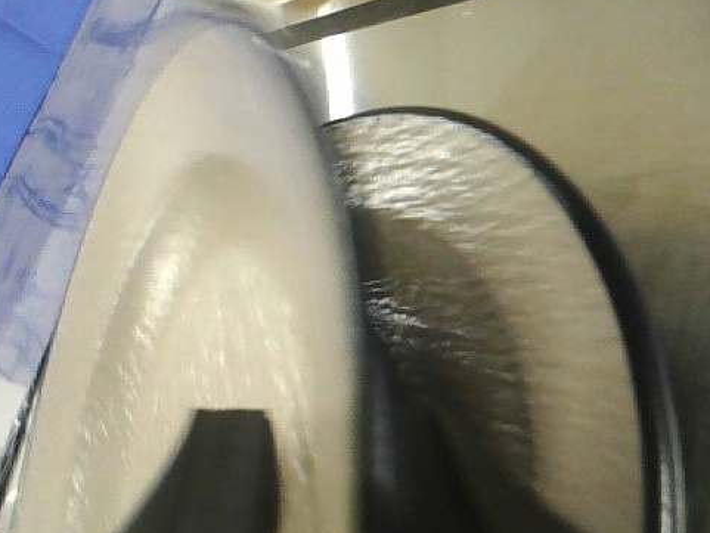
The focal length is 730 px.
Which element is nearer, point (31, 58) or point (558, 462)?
point (558, 462)

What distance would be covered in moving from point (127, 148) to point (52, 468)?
4.30 inches

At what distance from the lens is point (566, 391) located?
0.562 feet

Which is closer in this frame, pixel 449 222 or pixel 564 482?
pixel 564 482

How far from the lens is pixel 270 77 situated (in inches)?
6.00

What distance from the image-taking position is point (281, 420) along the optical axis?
15.7cm

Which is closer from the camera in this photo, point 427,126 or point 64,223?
point 427,126

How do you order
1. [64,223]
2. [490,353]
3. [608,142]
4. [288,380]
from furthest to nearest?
[64,223], [608,142], [490,353], [288,380]

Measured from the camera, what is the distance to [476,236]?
201mm

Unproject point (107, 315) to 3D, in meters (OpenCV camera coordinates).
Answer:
(-0.078, 0.015, 0.225)

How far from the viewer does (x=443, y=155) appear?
0.693 feet

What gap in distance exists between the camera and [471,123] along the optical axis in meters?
0.202

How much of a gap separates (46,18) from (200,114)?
1.790ft

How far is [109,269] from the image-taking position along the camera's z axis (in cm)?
22.2

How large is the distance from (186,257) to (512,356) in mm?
93

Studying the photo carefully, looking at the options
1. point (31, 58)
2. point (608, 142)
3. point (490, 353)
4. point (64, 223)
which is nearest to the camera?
point (490, 353)

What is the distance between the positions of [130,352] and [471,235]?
0.105 m

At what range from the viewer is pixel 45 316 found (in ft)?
1.590

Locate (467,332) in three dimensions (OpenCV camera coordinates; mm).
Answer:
(31, 18, 204)

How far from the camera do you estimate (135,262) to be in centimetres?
21.3

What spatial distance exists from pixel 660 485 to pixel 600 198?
0.331ft

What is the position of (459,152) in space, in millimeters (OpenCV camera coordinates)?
(29, -32, 206)
